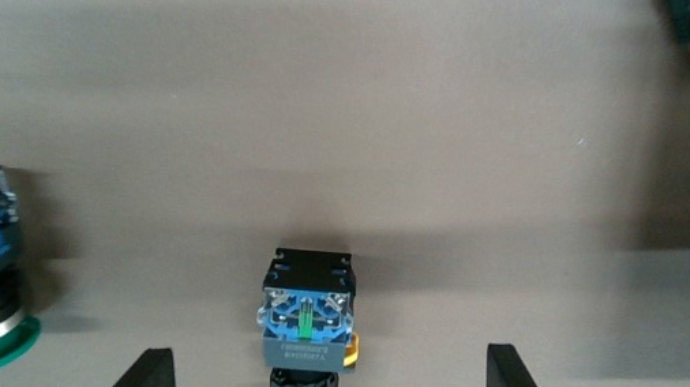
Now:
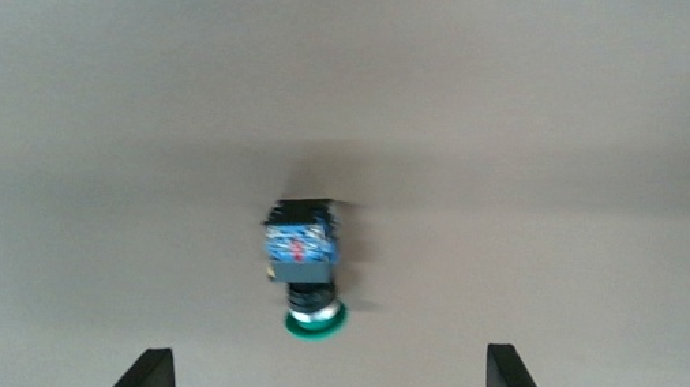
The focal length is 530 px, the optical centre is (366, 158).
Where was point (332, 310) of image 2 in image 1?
[3, 329]
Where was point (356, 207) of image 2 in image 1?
[38, 177]
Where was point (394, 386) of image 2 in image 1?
out of view
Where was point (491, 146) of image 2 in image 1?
[208, 78]
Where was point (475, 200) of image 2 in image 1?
[200, 161]
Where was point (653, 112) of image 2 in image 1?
[415, 23]
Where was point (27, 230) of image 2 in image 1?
out of view
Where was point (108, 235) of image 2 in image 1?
out of view
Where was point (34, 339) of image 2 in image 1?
out of view
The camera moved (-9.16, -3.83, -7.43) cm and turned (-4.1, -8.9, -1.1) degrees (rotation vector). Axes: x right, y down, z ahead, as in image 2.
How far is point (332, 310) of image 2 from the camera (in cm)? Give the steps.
Same point in image 1: (3, 329)
Lens distortion: small
Corrected for the turn = (3, 329) rotated by (4.1, 8.9, 1.1) degrees = (116, 270)
Disparity in x = 116 - 332 = -216 px
Pixels from centre = 116 - 366 = -250 px
Depth = (focal length * move right - pixels from centre * move ahead) / disparity = (530 * (-9.16) - (-250) * (-7.43)) / (-216) = (-4854.8 - 1857.5) / (-216) = -6712.3 / (-216) = 31.1 cm
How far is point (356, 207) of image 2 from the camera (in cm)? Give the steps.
Same point in image 1: (38, 177)
Lens distortion: small
Corrected for the turn = (38, 177) rotated by (4.1, 8.9, 1.1) degrees = (143, 134)
Disparity in x = 143 - 356 = -213 px
Pixels from centre = 143 - 366 = -223 px
Depth = (focal length * move right - pixels from centre * move ahead) / disparity = (530 * (-9.16) - (-223) * (-7.43)) / (-213) = (-4854.8 - 1656.89) / (-213) = -6511.69 / (-213) = 30.6 cm
